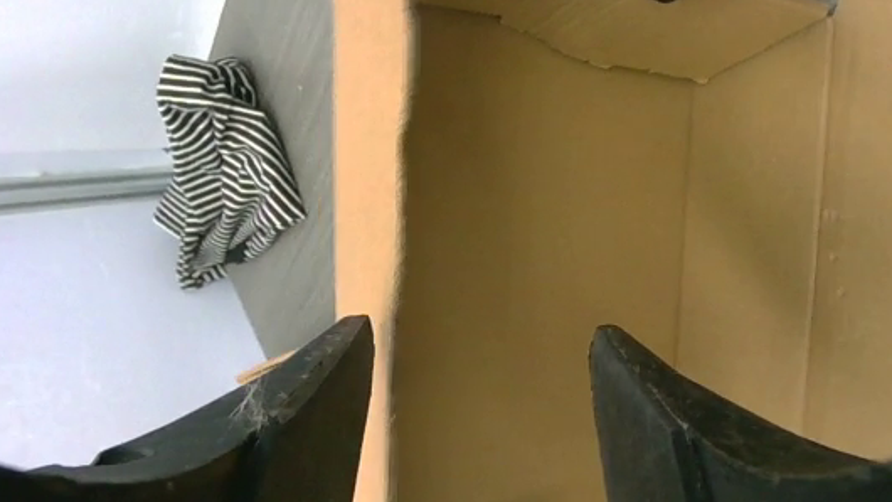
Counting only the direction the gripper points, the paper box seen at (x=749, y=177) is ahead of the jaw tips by 12.9 centimetres.
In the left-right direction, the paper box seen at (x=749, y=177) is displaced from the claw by 11.9 centimetres right.
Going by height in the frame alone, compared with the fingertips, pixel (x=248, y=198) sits higher.
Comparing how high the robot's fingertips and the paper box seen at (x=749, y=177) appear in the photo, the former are lower.
